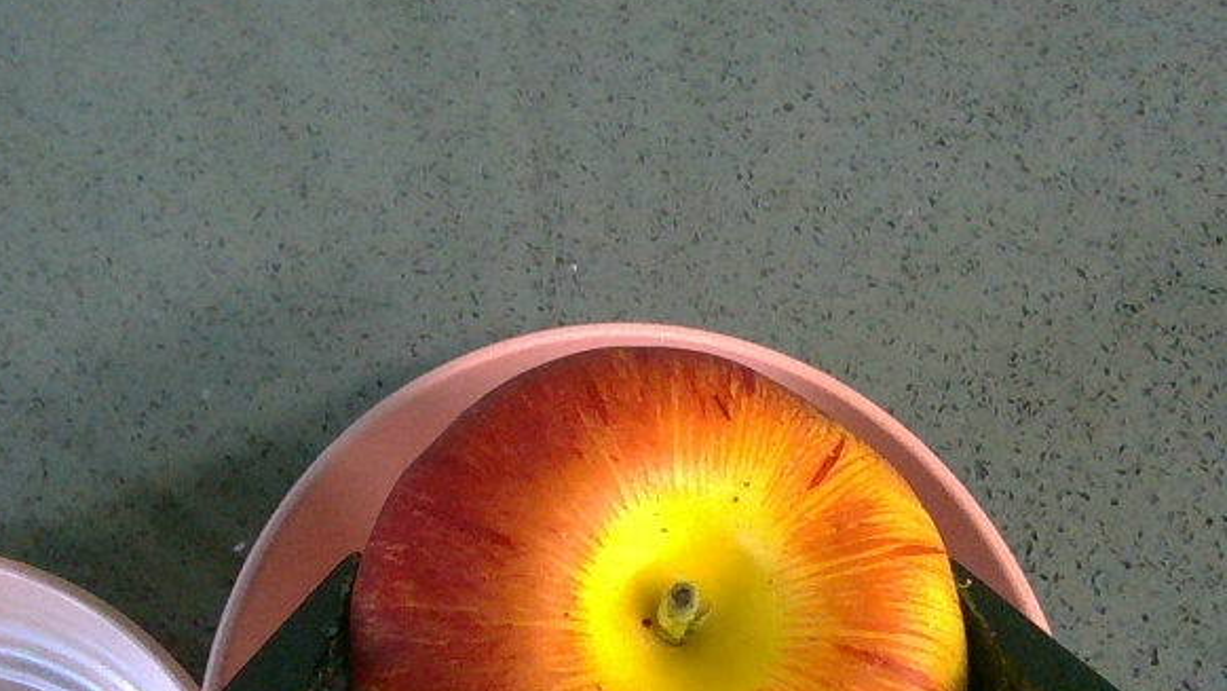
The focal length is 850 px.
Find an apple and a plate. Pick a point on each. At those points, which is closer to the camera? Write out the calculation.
Apple: at (657, 630), depth ≈ 7.8 cm
Plate: at (286, 550), depth ≈ 13.6 cm
Depths: 7.8 < 13.6
Answer: apple
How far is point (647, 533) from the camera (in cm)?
8.1
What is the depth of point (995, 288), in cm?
22.3
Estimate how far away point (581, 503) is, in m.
0.08
